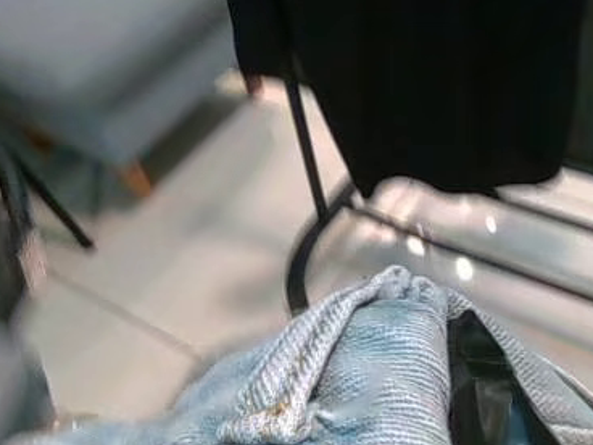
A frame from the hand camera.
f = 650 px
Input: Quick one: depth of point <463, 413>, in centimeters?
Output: roughly 6.9 centimeters
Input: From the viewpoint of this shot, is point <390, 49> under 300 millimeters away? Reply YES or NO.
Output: NO
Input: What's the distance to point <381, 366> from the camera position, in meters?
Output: roughly 0.081 meters
